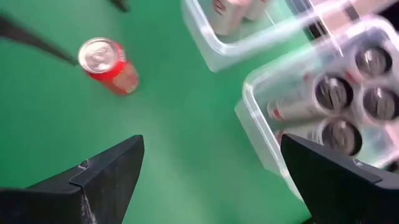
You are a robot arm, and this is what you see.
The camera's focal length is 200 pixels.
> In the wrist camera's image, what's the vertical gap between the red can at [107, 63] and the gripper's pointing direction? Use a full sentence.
The gripper's vertical error to the red can at [107, 63], expressed in its own frame, is 19 mm up.
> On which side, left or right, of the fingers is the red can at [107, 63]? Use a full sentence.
Relative to my fingers, the red can at [107, 63] is on my left.
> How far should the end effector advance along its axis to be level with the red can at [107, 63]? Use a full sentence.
In the pointing direction, the distance still to close between the jaws and the red can at [107, 63] is 195 mm.
